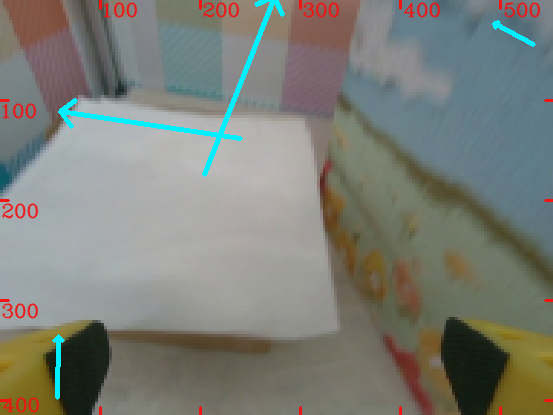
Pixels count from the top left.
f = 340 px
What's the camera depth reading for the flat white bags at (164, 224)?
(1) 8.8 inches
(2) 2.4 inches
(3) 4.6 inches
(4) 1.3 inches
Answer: 1
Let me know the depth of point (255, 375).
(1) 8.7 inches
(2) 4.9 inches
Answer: 1
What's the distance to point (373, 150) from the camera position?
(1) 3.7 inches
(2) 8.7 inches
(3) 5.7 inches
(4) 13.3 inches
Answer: 2
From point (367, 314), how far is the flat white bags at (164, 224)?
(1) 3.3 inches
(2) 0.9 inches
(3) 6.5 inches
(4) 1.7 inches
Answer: 3
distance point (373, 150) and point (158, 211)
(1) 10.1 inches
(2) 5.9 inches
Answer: 2
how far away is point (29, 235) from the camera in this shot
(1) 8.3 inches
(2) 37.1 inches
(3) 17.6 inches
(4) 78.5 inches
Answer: 1
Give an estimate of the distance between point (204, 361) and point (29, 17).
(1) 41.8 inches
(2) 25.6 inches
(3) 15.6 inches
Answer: 3
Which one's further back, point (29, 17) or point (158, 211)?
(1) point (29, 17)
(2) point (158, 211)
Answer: 1
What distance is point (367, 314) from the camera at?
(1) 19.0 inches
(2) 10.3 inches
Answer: 2
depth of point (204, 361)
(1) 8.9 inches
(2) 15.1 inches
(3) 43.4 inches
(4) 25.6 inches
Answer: 1
